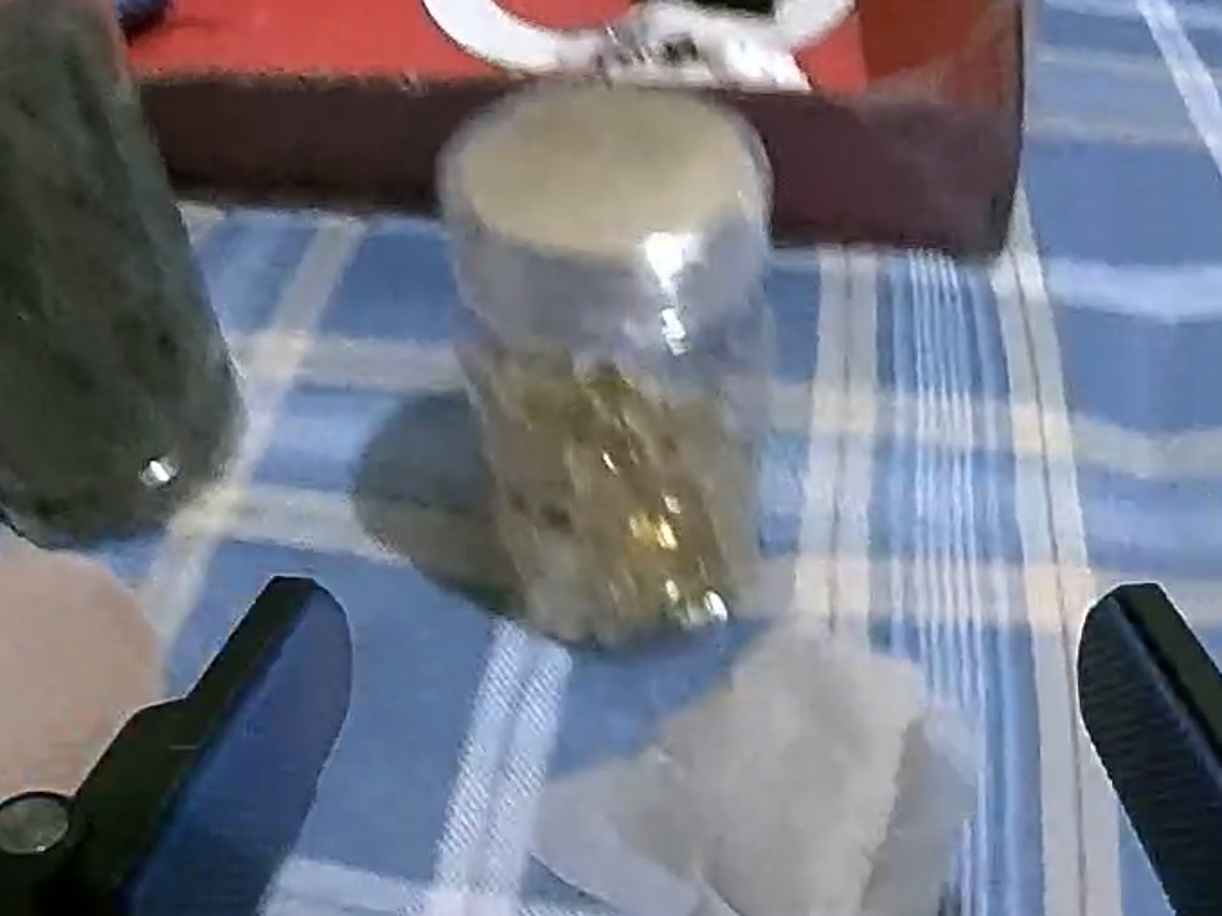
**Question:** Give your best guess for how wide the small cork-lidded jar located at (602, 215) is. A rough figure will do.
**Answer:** Roughly 0.04m.

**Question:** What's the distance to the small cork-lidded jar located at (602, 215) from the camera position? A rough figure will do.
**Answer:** Roughly 0.13m.

